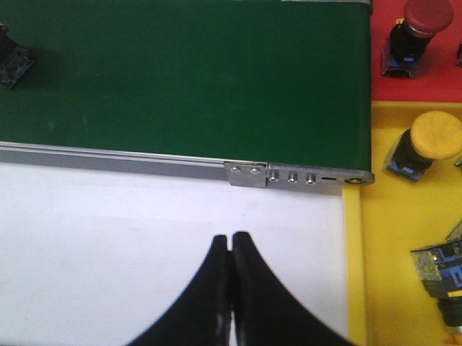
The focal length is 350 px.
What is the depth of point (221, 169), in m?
0.291
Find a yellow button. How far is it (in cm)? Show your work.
Pixel: (435, 130)
Edge pixels: (436, 111), (436, 158)
Size in the image = 158 − 111 = 47 px
Physical size ≈ 3.6 cm
Distance from the camera = focal length × physical size ÷ size in the image = 350 × 3.6 ÷ 47 = 26.8 cm
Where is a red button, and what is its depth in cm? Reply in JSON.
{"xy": [429, 16], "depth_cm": 28.6}
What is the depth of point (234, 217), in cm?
33.2
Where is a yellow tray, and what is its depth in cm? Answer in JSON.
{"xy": [408, 215], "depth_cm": 31.8}
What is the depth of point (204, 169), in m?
0.300
